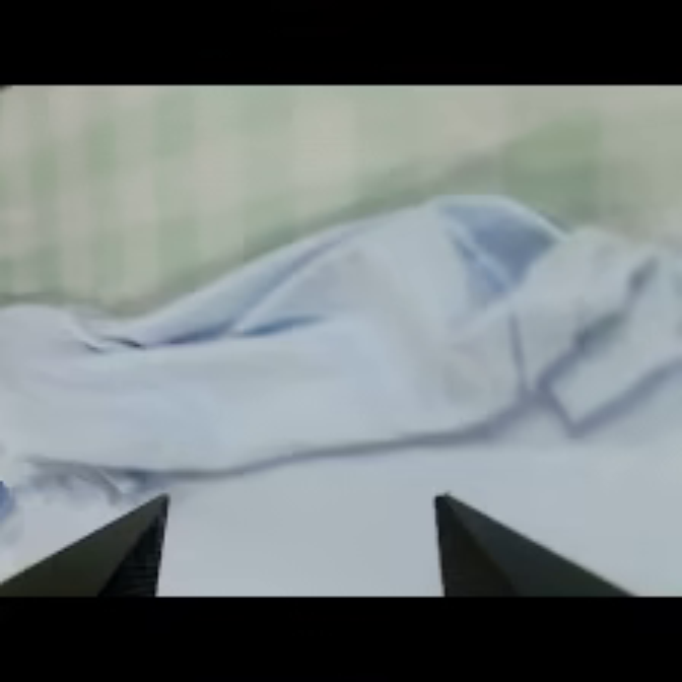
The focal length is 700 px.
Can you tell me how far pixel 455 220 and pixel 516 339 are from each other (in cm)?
6.0

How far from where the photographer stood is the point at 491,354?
30.8 centimetres

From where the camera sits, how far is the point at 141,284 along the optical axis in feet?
1.536

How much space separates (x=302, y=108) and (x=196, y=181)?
0.293 ft

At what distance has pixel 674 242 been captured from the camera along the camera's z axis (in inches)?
10.09

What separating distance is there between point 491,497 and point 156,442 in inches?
9.07

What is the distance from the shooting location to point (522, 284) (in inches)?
11.61

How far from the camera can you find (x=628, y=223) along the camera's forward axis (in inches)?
10.46

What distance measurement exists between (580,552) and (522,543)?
0.513 ft

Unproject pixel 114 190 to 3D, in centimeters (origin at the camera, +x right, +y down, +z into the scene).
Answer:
(-12.3, -12.8, 47.4)

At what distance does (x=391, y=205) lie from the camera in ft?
1.095

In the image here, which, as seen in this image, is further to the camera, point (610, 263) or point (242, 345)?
point (242, 345)

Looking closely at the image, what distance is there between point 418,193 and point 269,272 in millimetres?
93

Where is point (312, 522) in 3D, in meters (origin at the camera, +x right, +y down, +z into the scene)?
(0.009, 0.081, 0.396)

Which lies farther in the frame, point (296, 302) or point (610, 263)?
point (296, 302)

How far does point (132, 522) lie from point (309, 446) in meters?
0.221

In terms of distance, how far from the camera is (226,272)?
0.412 meters

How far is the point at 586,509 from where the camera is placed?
290 millimetres

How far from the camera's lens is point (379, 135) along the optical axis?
0.333 m

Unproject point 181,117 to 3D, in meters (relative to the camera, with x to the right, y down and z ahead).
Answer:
(-0.070, -0.159, 0.423)
